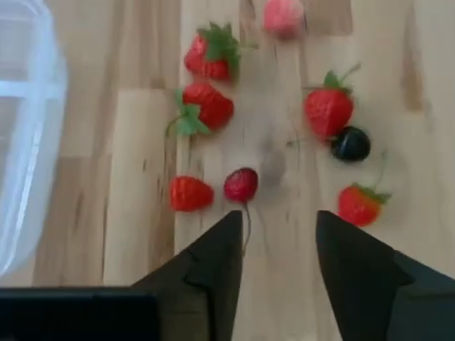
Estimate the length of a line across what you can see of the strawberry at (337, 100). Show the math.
Physical span ≈ 2.8 cm
Edges: (320, 85), (352, 113)
Span in pixels = √((352 − 320)² + (113 − 85)²) = 43 px
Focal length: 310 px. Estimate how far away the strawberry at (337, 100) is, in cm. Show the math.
Distance from the camera = focal length × physical span / span in pixels = 310 × 2.8 / 43 = 20.2 cm
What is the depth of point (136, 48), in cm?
23.1
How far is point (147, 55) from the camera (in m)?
0.230
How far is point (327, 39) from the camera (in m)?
0.237
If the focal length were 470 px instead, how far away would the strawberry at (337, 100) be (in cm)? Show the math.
Distance from the camera = focal length × physical span / span in pixels = 470 × 2.8 / 43 = 30.6 cm
